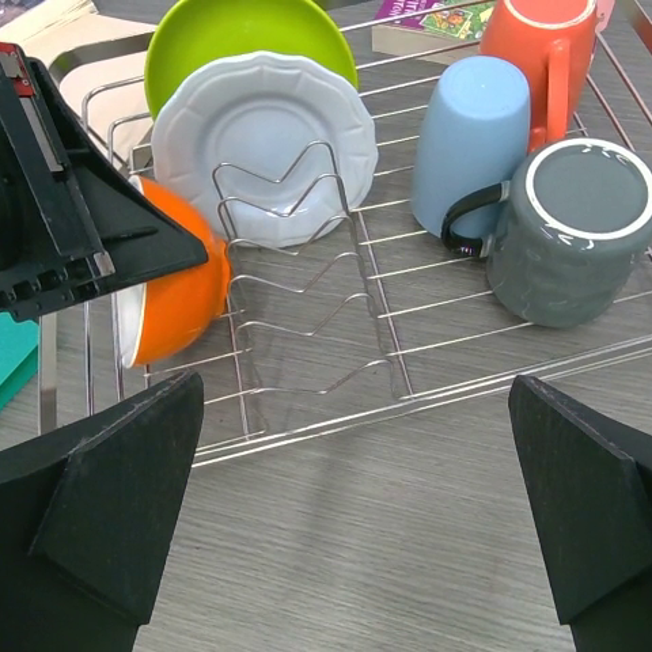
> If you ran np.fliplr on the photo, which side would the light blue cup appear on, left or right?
Left.
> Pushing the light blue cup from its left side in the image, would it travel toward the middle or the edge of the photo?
The edge.
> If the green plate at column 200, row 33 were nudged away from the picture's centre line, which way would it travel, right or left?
Left.
